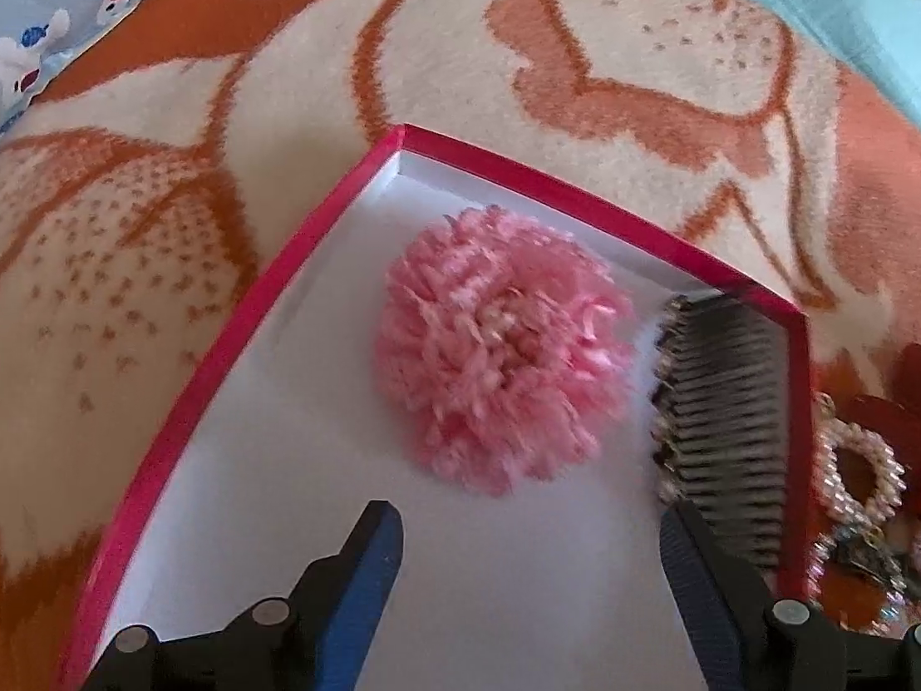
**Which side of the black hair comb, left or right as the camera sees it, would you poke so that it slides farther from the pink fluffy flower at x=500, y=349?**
left

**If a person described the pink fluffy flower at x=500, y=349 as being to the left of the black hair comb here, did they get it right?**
yes

